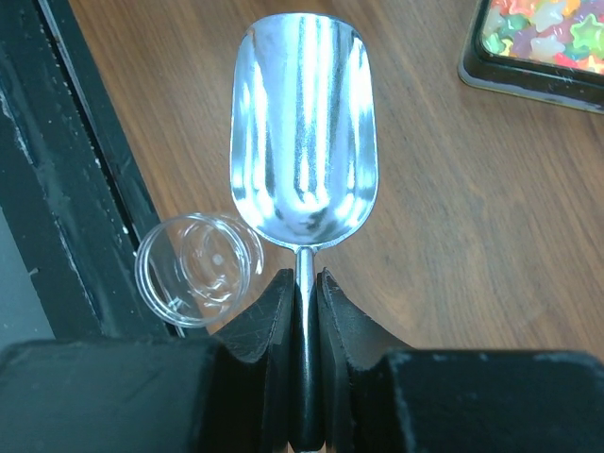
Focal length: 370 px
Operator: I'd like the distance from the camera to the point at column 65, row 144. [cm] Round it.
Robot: 34 cm
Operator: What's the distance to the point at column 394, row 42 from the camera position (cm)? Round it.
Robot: 28 cm
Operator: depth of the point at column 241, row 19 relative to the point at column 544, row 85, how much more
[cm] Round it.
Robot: 6 cm
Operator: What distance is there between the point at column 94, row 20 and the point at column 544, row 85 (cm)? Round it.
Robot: 37 cm
